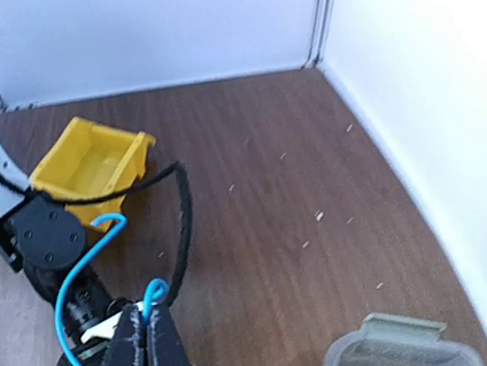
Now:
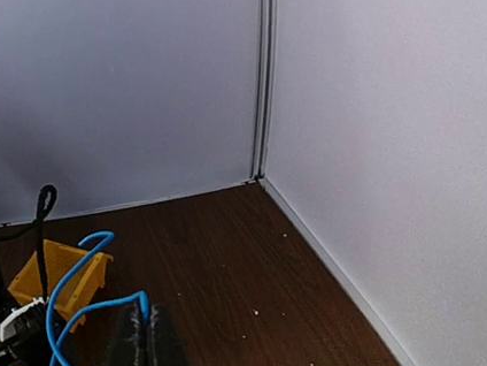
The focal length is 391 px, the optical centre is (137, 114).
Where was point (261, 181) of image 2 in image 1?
[319, 65]
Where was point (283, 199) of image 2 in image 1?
[344, 88]
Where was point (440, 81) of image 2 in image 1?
out of view
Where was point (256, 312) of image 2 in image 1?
[319, 216]
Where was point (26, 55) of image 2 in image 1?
out of view
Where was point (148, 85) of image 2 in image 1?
out of view
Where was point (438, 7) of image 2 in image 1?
out of view
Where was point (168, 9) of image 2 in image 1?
out of view
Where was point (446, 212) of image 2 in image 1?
out of view
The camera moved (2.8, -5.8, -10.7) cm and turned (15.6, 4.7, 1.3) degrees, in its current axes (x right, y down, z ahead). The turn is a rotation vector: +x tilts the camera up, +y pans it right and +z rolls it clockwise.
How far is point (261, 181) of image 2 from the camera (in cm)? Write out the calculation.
Same point in image 1: (319, 65)
Lens distortion: too large to triangulate
Depth ≈ 94.4 cm
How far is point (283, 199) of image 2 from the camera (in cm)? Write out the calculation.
Same point in image 1: (344, 88)
Lens distortion: too large to triangulate
Depth ≈ 85.9 cm
